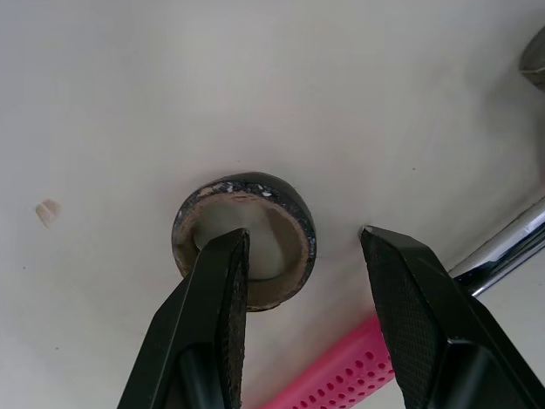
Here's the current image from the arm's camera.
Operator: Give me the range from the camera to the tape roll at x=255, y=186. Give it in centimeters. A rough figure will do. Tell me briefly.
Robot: The tape roll at x=255, y=186 sits 9 cm from the camera.
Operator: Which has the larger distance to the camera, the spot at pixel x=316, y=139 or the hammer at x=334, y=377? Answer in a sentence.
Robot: Comparing the spot at pixel x=316, y=139 with the hammer at x=334, y=377, the object at greater depth is the hammer at x=334, y=377.
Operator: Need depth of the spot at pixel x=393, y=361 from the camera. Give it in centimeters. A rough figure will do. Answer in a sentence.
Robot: The spot at pixel x=393, y=361 has a depth from the camera of 8 cm.
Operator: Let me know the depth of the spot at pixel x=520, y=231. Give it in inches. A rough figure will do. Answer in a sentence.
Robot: Seen from the camera, the spot at pixel x=520, y=231 lies at a depth of 4 in.
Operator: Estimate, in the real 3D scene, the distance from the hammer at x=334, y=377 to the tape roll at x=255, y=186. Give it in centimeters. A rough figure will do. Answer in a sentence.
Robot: The hammer at x=334, y=377 and the tape roll at x=255, y=186 sit about 8 cm from each other.
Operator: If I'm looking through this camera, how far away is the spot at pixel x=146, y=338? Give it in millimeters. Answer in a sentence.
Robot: From the viewpoint of this photo, the spot at pixel x=146, y=338 is 62 mm away.
